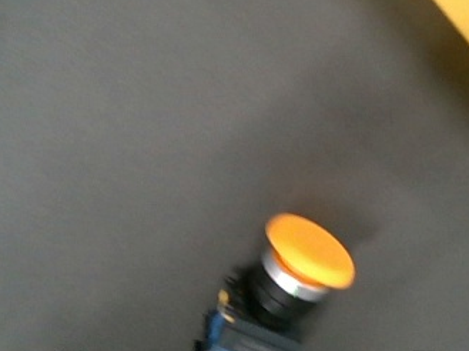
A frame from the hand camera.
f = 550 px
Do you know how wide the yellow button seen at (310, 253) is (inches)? 1.5in
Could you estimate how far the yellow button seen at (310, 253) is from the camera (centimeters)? 20.1cm
